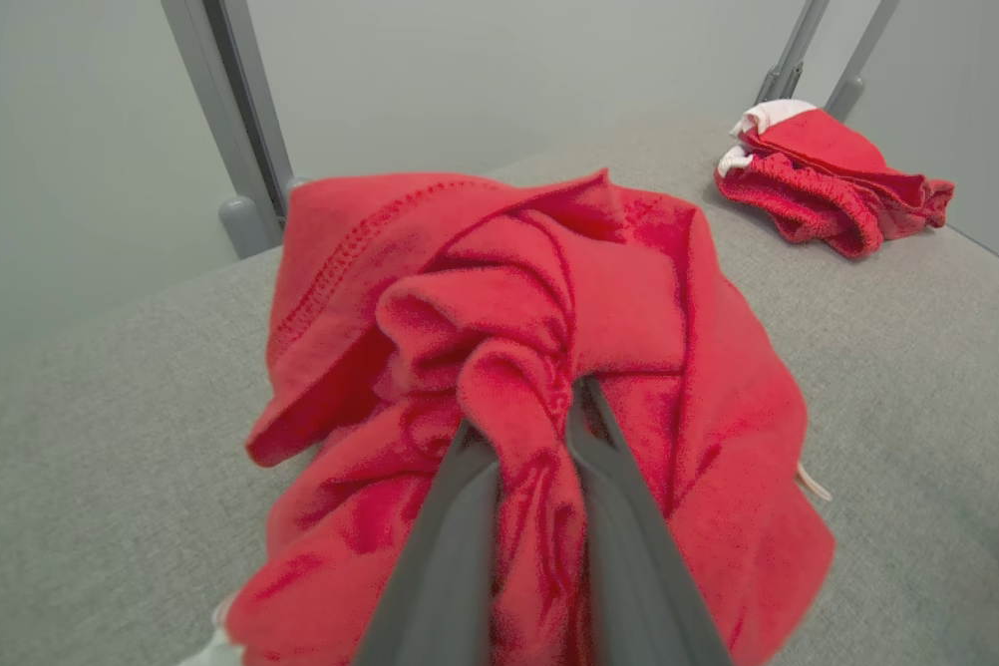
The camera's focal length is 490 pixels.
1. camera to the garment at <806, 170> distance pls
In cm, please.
33.6 centimeters.
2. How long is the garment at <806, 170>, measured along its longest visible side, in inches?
5.9 inches.
